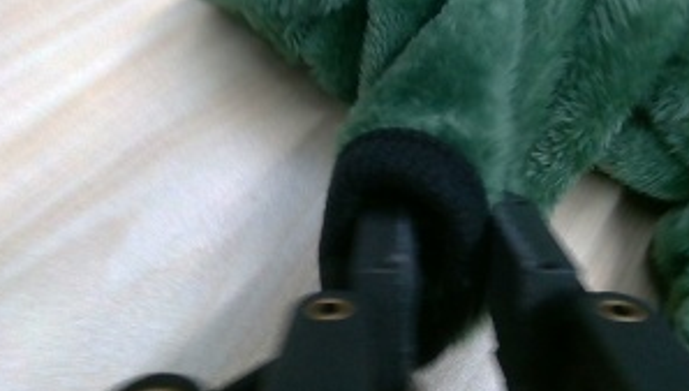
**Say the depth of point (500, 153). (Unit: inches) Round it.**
Roughly 4 in.

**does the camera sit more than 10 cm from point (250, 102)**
Yes

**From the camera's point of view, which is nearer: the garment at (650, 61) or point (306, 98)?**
The garment at (650, 61) is in front.

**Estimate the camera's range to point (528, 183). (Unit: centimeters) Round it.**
Depth: 11 cm.

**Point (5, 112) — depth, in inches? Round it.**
It's 5 in away.

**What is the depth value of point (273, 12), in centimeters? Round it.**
Close to 11 cm.

